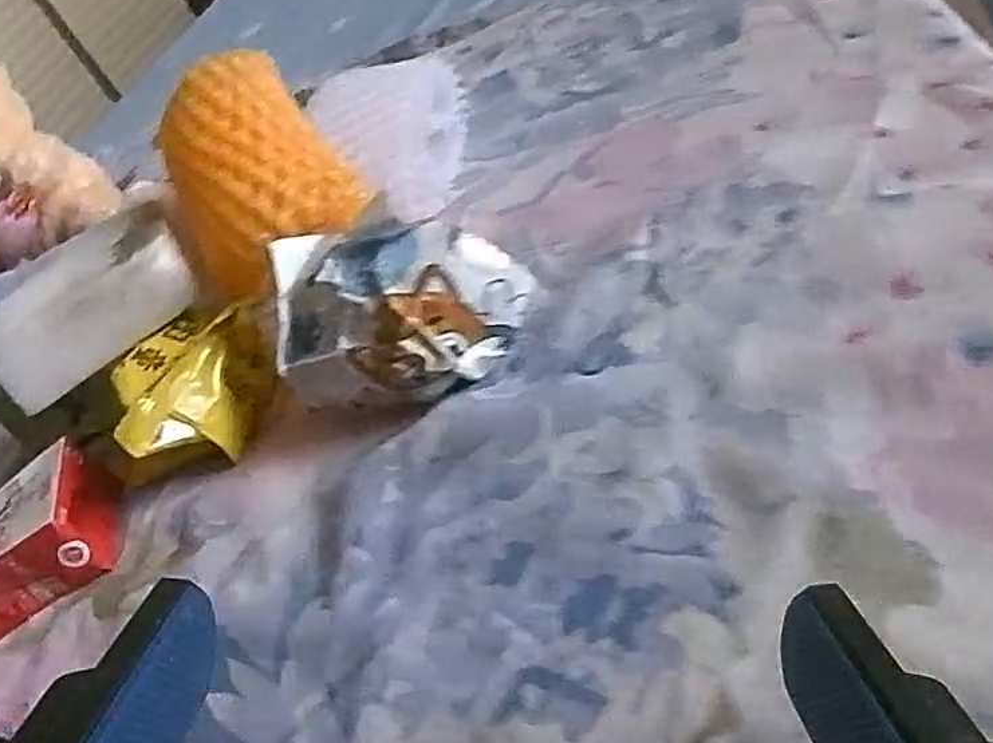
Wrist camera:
Of the wrapper near (381, 313) and the teddy bear near (16, 193), the one in front from the camera's view is the wrapper.
The breadth of the wrapper near (381, 313) is about 2 in.
The distance from the camera to the red box is 10 in.
The object referred to as the wrapper near (381, 313) is roughly 3 in long.
